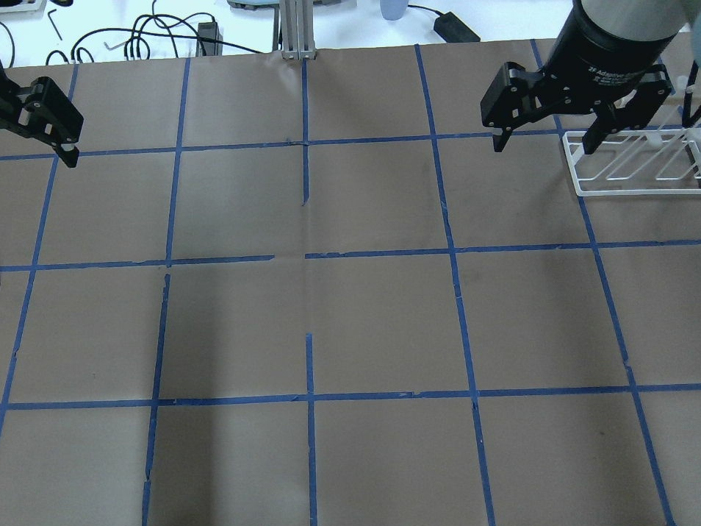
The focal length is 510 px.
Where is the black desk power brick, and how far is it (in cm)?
(447, 25), 115.9 cm
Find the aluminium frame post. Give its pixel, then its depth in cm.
(297, 16), 97.0 cm
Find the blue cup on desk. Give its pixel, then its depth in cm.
(391, 9), 117.6 cm
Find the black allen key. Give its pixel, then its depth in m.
(52, 11), 1.291 m
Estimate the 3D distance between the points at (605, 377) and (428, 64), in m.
0.667
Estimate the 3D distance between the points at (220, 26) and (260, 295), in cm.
72.9
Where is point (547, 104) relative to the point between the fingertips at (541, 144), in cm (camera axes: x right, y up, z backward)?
-3.2, 1.8, 7.7
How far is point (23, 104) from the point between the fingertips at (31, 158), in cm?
10.5
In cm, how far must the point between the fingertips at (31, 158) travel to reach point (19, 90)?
10.9
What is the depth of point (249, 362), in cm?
81.4
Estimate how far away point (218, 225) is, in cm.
91.6
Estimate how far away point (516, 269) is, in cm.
85.5
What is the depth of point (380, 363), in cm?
80.1
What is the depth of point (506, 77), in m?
0.455
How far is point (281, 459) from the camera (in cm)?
74.9
